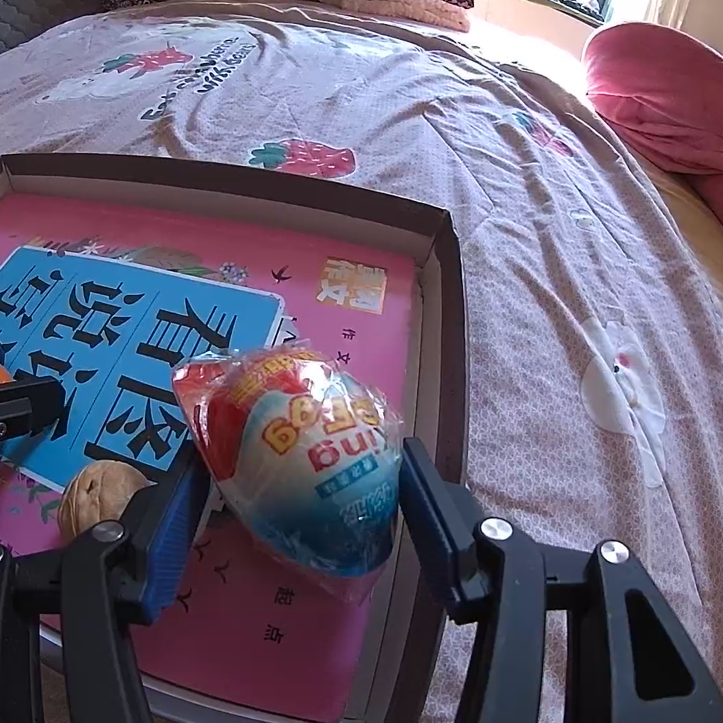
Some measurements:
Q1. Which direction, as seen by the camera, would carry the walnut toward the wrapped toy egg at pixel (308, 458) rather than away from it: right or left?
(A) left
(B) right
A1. B

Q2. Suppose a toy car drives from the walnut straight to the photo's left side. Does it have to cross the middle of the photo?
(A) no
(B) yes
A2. A

